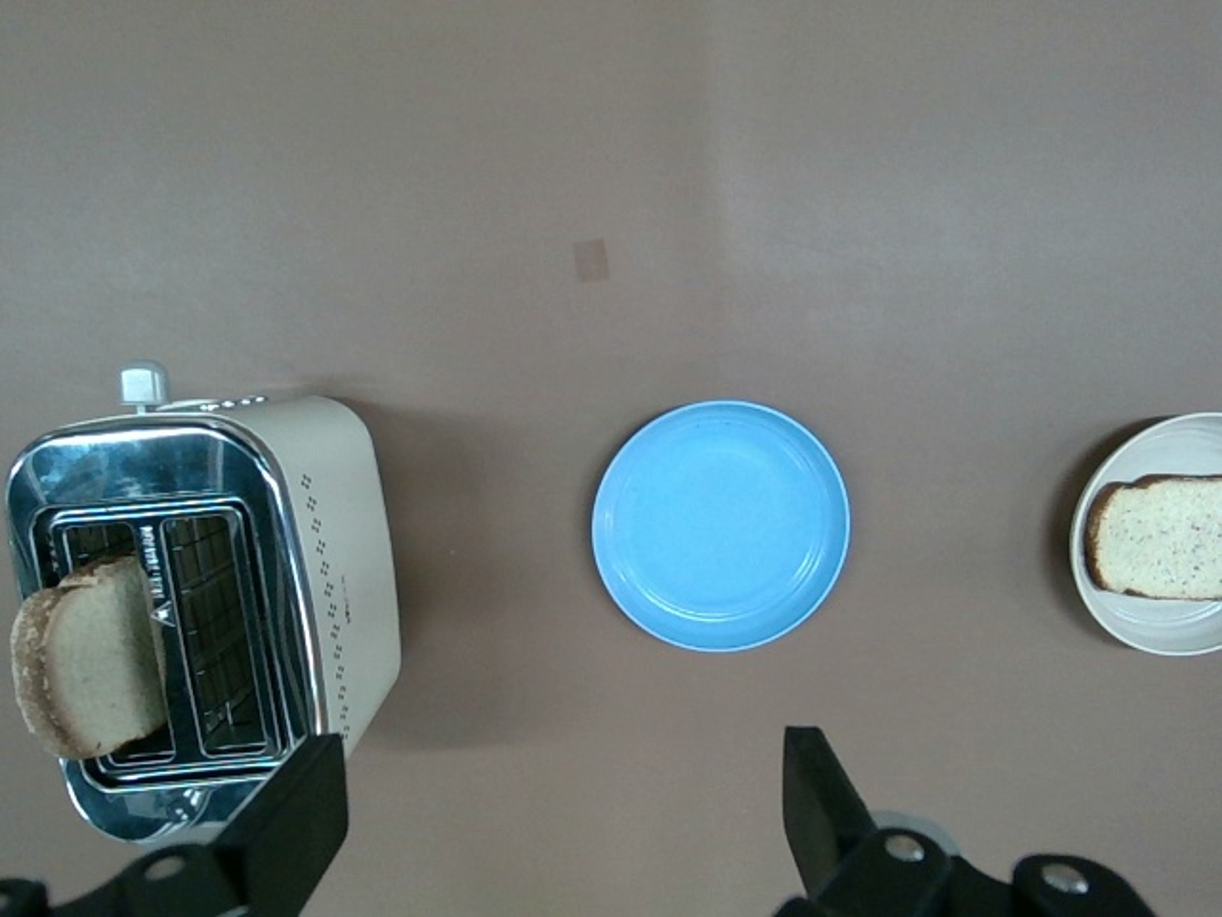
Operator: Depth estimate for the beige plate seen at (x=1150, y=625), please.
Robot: 601 mm
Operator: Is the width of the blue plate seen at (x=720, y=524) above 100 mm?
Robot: Yes
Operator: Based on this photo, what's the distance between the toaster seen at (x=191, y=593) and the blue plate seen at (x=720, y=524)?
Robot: 363 mm
